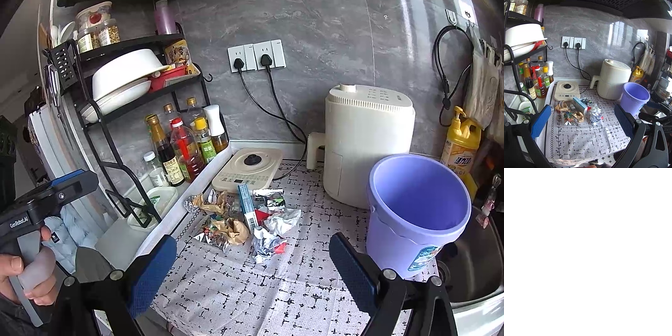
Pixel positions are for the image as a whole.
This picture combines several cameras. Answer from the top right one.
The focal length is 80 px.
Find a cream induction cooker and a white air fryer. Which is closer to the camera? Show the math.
Cream induction cooker: at (567, 92), depth ≈ 53.8 cm
White air fryer: at (614, 78), depth ≈ 46.7 cm
Comparison: 46.7 < 53.8
Closer to the camera: white air fryer
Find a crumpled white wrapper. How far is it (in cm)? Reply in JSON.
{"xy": [596, 116], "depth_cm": 36.4}
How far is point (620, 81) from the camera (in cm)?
46.9
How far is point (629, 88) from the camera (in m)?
0.49
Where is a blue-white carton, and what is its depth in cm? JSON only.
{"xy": [580, 105], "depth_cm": 40.9}
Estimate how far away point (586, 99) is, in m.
0.52
